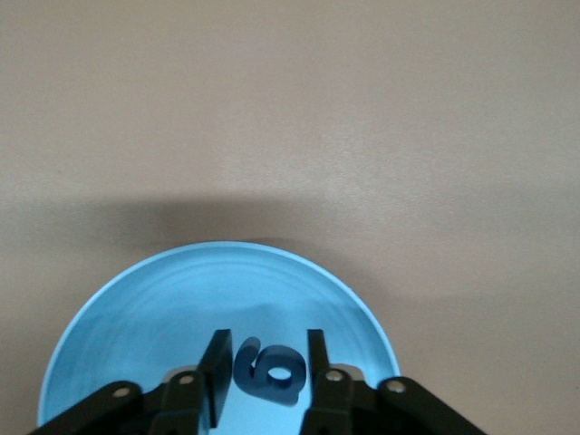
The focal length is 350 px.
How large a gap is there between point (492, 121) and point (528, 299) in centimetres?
11.7

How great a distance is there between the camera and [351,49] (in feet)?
0.701

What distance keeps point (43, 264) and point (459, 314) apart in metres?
0.257

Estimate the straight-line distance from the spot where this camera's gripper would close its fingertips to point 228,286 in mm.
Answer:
51

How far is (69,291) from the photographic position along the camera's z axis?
8.13 inches

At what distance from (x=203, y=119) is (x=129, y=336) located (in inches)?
5.26

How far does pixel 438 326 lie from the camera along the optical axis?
221 millimetres

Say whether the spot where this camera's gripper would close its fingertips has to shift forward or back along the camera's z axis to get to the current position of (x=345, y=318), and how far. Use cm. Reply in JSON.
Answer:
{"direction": "forward", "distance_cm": 3.9}

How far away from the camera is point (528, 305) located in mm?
224

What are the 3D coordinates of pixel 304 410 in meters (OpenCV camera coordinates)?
(0.007, 0.116, 0.210)

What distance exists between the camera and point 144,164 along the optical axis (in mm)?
208

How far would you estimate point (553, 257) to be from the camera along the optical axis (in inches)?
8.84

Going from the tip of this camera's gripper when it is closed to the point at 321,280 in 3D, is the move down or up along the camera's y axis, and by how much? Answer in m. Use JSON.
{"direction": "up", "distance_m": 0.025}

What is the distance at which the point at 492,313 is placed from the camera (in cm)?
22.3

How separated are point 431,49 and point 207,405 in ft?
0.746

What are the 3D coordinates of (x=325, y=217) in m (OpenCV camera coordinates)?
(0.021, -0.001, 0.215)

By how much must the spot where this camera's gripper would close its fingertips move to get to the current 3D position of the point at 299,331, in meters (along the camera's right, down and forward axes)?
(0.015, 0.007, 0.044)

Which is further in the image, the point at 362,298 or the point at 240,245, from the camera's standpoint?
the point at 362,298

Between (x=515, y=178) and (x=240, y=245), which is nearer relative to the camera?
(x=240, y=245)

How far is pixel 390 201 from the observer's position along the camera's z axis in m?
0.217

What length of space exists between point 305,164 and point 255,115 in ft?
0.139

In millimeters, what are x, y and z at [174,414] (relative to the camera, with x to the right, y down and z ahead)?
(-31, 52, 92)

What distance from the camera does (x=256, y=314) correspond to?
205mm

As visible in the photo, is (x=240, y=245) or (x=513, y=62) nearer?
(x=240, y=245)

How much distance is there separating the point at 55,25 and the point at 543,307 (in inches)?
13.63
